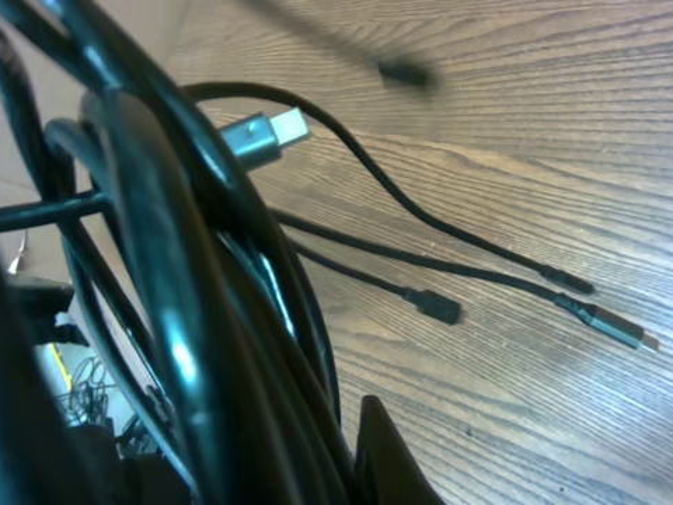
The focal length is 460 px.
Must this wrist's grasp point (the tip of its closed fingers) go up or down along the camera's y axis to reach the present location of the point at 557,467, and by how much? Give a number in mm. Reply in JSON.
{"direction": "down", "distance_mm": 96}

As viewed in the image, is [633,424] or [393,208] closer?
[633,424]

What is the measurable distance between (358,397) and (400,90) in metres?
0.28

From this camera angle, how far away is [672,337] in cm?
24.7

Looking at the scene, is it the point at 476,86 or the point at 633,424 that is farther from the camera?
the point at 476,86

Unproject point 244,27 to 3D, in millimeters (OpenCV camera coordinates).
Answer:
(-136, -336, 680)

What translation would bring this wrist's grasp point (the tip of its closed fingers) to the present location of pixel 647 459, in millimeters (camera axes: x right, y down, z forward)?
(168, 79, 147)

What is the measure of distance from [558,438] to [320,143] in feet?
1.17

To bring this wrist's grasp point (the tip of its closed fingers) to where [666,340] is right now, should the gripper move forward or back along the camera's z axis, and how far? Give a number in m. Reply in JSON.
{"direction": "forward", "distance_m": 0.154}

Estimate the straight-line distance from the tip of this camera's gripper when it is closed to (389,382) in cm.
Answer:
28.1

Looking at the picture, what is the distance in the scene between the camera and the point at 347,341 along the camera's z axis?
0.40m

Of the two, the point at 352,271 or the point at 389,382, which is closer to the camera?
the point at 389,382

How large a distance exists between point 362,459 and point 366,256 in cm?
34.5

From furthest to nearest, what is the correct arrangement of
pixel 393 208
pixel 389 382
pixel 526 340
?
pixel 393 208 → pixel 389 382 → pixel 526 340

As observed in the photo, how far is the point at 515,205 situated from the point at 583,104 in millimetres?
84

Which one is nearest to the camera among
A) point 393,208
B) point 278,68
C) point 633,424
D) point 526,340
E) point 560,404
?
point 633,424

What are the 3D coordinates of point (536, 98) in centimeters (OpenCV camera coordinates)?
(15.2, -11.6, 33.8)

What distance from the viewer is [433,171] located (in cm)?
38.6

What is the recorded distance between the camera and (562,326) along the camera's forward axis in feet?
0.94

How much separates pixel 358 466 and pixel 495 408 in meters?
0.26

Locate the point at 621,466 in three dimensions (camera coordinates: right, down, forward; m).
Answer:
(0.161, 0.121, 0.249)

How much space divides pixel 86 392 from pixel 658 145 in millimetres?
2970

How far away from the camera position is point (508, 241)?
32.6cm

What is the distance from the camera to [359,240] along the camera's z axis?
42.2 cm

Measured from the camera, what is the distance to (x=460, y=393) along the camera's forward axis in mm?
322

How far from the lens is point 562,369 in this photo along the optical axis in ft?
0.92

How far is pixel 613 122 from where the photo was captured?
0.970 ft
